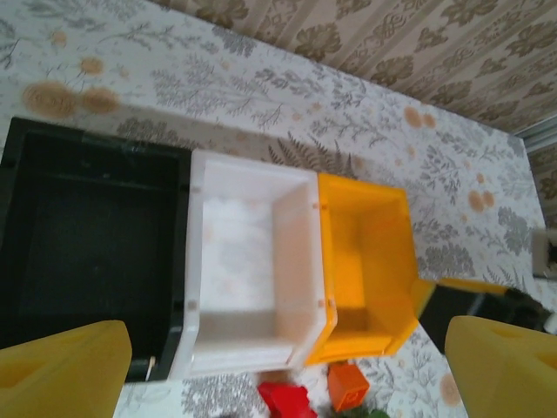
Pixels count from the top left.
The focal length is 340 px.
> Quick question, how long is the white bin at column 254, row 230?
7.0 inches
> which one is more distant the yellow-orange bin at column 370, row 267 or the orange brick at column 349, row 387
the yellow-orange bin
